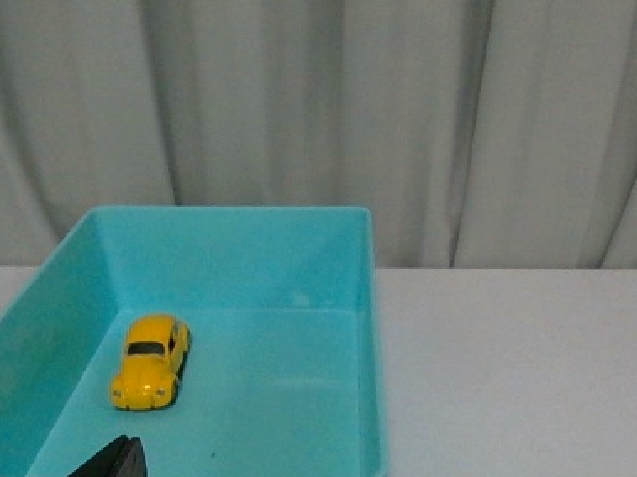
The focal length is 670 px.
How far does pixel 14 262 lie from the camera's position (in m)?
0.67

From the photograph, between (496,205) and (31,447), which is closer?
(31,447)

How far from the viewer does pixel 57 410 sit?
1.578ft

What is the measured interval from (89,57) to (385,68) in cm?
24.6

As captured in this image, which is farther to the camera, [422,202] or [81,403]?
[422,202]

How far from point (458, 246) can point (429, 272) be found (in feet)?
0.14

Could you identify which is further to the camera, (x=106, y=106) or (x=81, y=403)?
(x=106, y=106)

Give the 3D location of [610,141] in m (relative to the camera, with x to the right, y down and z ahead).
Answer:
(0.264, -0.087, 0.603)

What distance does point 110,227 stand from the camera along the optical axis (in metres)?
0.58

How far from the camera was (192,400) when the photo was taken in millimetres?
498

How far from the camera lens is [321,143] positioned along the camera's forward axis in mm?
615

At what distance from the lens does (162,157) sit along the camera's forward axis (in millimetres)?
607

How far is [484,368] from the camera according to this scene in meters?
0.55

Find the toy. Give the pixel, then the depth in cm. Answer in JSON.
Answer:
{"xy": [152, 360], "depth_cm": 48.4}

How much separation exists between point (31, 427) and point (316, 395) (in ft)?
0.65

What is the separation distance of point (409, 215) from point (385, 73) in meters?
0.14

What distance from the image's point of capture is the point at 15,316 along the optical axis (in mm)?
441

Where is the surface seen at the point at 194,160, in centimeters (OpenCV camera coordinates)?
(-11.2, -7.0, 62.1)
